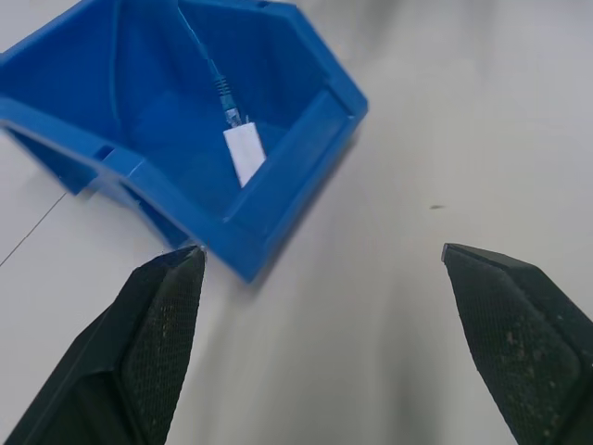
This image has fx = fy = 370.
- what depth is point (346, 337) at
(A) 3.9in
(B) 6.5in
- B
- is the coupler at (245, 154) more distant from the lens than point (132, 112)
(A) No
(B) Yes
- A
- Where along the depth axis is point (541, 301), counting from the camera?
(A) 11.8in
(B) 1.2in
(C) 2.6in
(D) 5.6in
- C
- Give me the range from the camera to point (312, 266).
(A) 7.5in
(B) 4.1in
- A
- How far away does point (346, 271) sit from the point where this was shot?
(A) 3.6in
(B) 7.3in
- B
- Tell me the distance between the camera and point (210, 60).
(A) 9.3in
(B) 18.0in
- A
- I want to know how far point (184, 225) is from the camera.
(A) 23.0in
(B) 14.7in
(C) 9.4in
(D) 6.0in
- D
